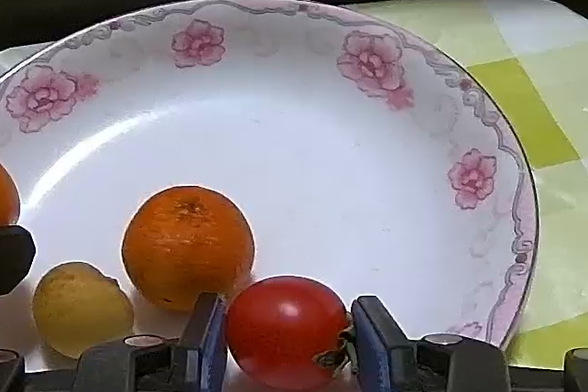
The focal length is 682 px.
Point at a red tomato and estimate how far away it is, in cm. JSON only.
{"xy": [284, 330], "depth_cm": 13.9}
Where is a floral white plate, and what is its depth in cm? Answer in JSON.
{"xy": [356, 132], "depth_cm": 22.4}
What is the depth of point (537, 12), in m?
0.273
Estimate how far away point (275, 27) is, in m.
0.243
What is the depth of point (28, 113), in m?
0.225
